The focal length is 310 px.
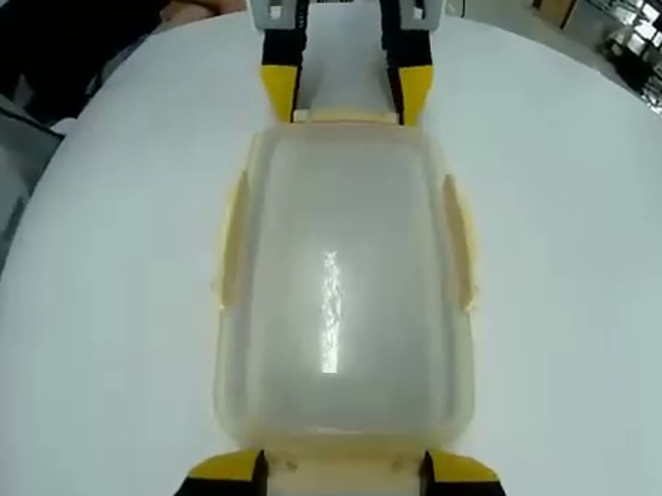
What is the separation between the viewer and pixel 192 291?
142 millimetres

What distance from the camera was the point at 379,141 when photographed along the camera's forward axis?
170mm

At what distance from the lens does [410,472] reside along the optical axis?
0.093 meters

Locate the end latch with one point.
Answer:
(346, 464)

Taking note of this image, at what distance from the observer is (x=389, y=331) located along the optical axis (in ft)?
0.397

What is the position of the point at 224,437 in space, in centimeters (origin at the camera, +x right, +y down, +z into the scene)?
(-4.7, 7.9, 11.0)

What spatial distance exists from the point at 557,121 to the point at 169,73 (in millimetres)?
365

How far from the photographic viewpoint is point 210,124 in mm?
199

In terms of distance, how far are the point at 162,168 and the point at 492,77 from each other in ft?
0.930

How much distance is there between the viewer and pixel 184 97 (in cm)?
22.1

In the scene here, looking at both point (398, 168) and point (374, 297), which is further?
point (398, 168)

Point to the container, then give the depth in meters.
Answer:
(336, 300), 0.128 meters

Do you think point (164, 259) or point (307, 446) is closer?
point (307, 446)

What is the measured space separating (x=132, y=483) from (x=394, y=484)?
0.416ft

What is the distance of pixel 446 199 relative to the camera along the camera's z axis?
158 mm

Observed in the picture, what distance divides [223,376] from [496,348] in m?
0.127

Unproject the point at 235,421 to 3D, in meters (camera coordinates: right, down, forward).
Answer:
(-0.041, 0.071, 0.112)

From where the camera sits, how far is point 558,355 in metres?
0.122

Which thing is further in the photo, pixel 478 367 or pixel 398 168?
pixel 398 168
